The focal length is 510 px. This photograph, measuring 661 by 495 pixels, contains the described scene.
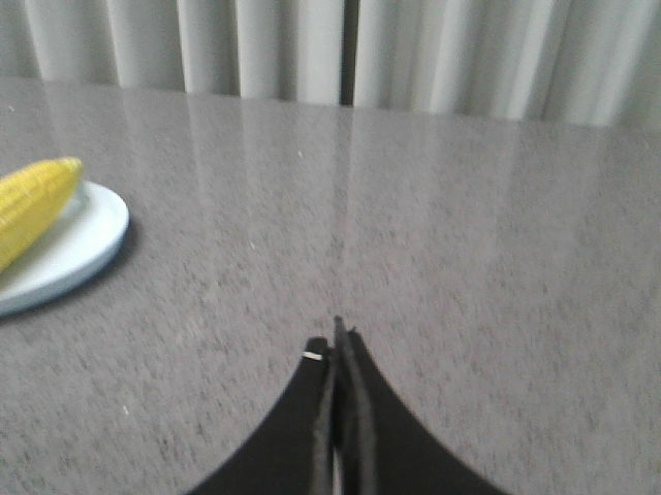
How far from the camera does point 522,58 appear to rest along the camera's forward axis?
0.684 m

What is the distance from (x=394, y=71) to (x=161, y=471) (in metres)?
0.633

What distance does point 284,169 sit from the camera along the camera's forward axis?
0.543m

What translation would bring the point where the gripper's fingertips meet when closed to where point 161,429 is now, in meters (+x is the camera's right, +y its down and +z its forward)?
(-0.086, 0.066, 0.141)

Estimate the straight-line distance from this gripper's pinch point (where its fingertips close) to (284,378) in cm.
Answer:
18.1

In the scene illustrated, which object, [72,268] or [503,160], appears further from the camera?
[503,160]

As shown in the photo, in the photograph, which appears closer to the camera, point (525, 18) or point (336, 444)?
point (336, 444)

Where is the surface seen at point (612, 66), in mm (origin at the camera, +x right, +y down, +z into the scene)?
(377, -224, 678)

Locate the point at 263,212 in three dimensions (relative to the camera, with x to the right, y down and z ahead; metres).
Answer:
(-0.057, -0.020, 0.457)

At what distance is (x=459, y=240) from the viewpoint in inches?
16.74

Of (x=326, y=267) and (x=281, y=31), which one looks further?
(x=281, y=31)

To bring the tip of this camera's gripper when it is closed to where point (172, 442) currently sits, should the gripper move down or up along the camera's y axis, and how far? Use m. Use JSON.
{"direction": "down", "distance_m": 0.070}

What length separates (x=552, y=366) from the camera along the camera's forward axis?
304mm

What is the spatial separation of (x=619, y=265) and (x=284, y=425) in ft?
1.307

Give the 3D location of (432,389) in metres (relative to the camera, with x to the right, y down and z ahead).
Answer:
(0.059, 0.086, 0.286)

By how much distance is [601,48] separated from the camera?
67.4cm

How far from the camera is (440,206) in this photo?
47.8 cm

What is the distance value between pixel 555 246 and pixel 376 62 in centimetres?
41.3

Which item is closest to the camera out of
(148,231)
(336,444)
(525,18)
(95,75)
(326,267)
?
(336,444)

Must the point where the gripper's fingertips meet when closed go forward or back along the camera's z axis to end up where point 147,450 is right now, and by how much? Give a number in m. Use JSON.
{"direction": "forward", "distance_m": 0.131}

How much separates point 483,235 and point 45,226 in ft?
1.148

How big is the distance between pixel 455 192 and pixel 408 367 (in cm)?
25.2

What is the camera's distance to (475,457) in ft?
0.820

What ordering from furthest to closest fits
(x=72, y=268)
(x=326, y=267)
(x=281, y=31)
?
(x=281, y=31) > (x=326, y=267) > (x=72, y=268)

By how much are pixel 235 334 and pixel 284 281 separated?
0.063 metres

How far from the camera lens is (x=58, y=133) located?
609 mm

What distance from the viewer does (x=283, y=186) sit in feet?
1.664
